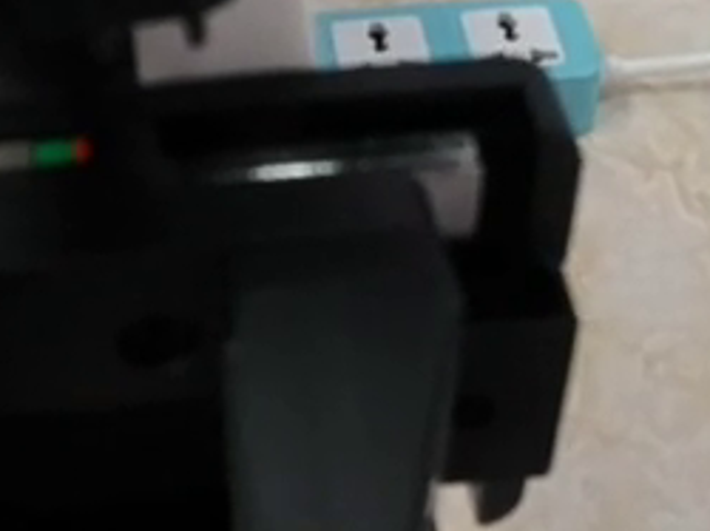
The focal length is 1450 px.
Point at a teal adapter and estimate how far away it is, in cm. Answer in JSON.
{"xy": [543, 32], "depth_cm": 52.0}
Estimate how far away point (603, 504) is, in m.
0.44
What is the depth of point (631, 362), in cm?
46.8
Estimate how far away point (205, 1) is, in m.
0.10
